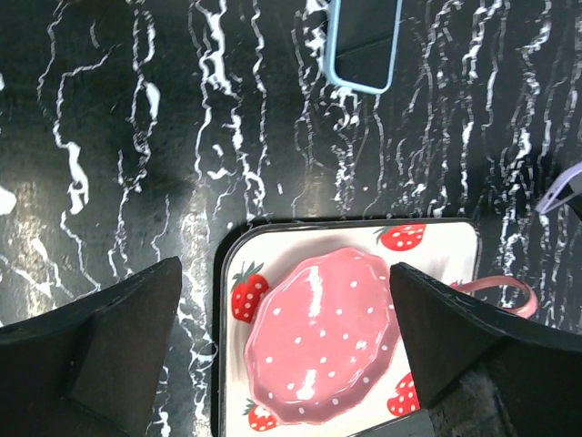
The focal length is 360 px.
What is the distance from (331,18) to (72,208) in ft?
0.903

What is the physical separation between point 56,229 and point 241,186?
14.8 cm

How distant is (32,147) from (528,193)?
608 millimetres

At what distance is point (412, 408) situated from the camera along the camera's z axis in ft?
1.548

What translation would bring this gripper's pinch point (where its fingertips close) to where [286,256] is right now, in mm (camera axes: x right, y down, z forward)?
(-3, 14, 199)

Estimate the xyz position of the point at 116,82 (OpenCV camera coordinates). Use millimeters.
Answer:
(-132, -105, 264)

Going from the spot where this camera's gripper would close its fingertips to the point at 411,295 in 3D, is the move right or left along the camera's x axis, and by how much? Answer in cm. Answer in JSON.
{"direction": "right", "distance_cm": 4.3}

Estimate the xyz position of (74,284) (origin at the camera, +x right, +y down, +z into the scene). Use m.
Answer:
(-0.171, 0.049, 0.275)

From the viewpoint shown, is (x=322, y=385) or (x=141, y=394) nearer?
(x=141, y=394)

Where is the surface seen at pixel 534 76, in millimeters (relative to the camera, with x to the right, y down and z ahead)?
(335, -202, 486)

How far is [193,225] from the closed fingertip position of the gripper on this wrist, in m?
0.182

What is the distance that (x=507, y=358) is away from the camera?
0.225 feet

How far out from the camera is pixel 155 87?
277 millimetres

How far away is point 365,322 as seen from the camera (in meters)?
0.404

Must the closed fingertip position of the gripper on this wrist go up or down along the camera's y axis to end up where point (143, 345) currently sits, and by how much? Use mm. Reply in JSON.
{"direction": "down", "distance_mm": 19}

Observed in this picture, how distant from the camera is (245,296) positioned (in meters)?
0.338

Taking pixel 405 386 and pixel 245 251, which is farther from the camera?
pixel 405 386

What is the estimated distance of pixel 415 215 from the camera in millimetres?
428

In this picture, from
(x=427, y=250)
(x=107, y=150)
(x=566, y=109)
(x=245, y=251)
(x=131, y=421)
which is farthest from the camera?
(x=566, y=109)

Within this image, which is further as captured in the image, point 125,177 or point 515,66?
point 515,66

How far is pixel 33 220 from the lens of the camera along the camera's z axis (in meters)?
0.256

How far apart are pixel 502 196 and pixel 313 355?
0.351m

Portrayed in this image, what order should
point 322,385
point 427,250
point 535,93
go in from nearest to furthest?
point 322,385, point 427,250, point 535,93

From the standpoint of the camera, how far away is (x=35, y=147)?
24.9 centimetres

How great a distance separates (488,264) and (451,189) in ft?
0.483

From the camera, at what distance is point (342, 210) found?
1.241 ft

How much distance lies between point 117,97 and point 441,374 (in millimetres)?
278
